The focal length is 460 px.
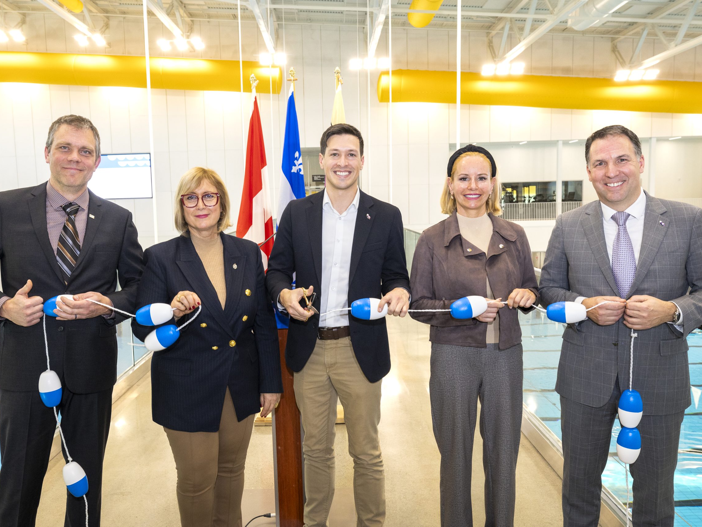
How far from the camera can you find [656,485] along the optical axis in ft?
5.78

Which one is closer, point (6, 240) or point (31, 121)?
point (6, 240)

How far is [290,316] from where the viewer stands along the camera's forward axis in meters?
1.97

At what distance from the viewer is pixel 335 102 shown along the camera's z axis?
4955 mm

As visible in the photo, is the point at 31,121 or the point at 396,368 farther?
the point at 31,121

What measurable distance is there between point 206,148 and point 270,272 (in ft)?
31.7

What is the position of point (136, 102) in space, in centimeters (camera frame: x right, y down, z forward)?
(-495, -371, 1059)

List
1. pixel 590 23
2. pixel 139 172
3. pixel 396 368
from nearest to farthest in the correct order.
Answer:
pixel 396 368 → pixel 590 23 → pixel 139 172

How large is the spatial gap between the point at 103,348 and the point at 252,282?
0.66 m

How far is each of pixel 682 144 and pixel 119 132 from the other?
14712 mm

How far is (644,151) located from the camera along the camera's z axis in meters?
12.6

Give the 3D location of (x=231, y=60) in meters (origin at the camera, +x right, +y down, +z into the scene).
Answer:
(-2.71, -4.60, 10.45)

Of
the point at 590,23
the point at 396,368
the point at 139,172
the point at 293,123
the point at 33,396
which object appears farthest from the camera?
the point at 139,172

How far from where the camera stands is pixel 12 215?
1.80 m

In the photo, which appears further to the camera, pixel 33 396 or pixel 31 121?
pixel 31 121

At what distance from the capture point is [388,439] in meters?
3.51

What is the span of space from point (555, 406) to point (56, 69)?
1141cm

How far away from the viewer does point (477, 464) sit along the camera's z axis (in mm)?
3103

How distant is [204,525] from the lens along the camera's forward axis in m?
1.88

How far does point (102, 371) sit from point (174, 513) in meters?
1.26

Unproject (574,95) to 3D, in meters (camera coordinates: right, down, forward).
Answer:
(5.37, -4.05, 11.25)

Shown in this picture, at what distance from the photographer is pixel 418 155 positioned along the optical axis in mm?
11510

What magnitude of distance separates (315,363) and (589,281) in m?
1.19
